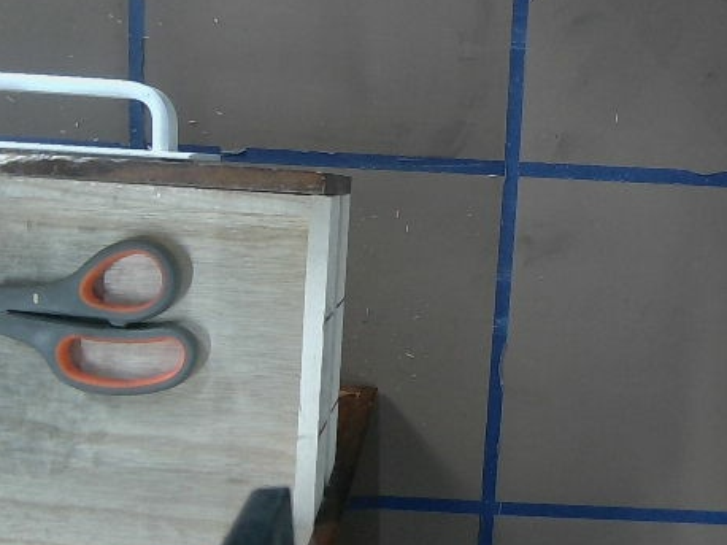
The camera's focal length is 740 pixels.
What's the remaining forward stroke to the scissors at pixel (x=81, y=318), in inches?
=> 8.1 in
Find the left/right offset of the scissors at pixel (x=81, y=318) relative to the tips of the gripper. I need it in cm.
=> left 20.1 cm
